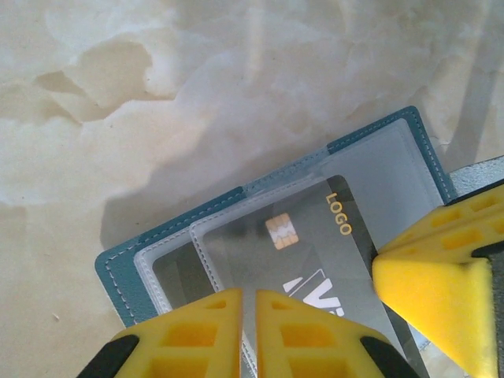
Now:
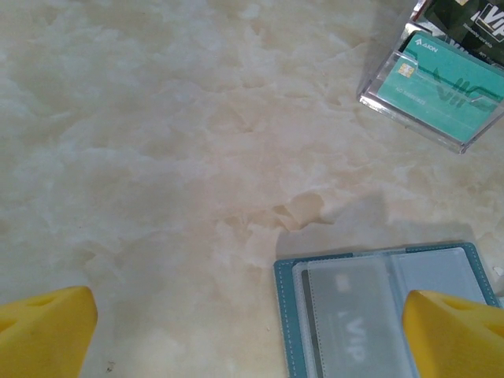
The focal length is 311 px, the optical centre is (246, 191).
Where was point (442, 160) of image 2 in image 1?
out of view
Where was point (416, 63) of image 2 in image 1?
out of view
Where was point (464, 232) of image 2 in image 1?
[391, 90]
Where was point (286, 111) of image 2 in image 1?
out of view
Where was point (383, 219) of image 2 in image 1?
[266, 80]
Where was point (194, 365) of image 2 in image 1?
out of view
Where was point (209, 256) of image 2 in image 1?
out of view
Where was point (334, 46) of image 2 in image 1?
out of view
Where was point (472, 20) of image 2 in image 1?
out of view
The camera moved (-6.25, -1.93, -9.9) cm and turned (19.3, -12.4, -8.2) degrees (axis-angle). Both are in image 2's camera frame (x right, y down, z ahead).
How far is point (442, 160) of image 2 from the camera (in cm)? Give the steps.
In image 1: out of view, so can't triangulate
Depth by eye ~ 26.7 cm
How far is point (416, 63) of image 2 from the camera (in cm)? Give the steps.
In image 1: out of view, so can't triangulate
Depth by eye ~ 24.7 cm
